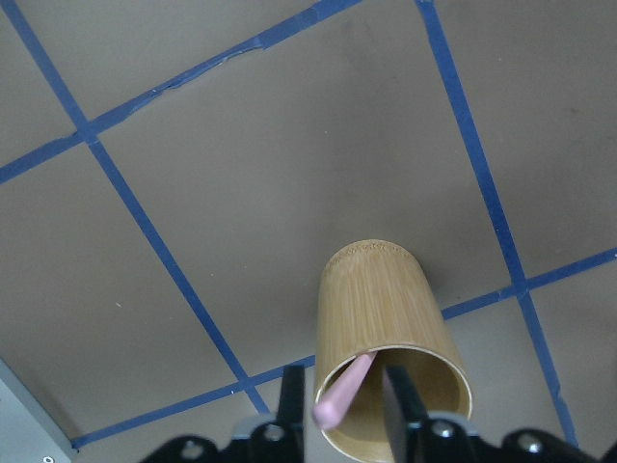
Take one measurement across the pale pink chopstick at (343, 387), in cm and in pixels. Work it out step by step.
True size ≈ 1.0 cm
Edge pixels: (335, 382), (355, 395)
Apparent size = √((355 - 335)² + (395 - 382)²) = 24 px
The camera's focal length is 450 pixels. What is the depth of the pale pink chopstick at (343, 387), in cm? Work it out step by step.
Distance = focal length × true size / apparent size = 450 × 1.0 / 24 = 18.8 cm
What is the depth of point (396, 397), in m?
0.13
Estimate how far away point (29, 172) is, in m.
0.32
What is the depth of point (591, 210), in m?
0.31
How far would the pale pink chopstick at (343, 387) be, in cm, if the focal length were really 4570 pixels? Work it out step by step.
Distance = focal length × true size / apparent size = 4570 × 1.0 / 24 = 190.4 cm
